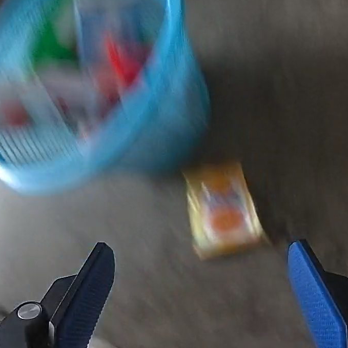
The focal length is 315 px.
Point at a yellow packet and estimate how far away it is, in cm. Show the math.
Location: (223, 212)
Endpoints: (188, 219), (253, 199)
Size in the image = √((253 − 188)² + (219 − 199)²) = 68 px
Physical size ≈ 7.6 cm
Distance from the camera = focal length × physical size / size in the image = 315 × 7.6 / 68 = 35.2 cm
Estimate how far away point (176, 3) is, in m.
0.175
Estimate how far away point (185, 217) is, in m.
0.374
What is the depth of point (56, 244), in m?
0.432
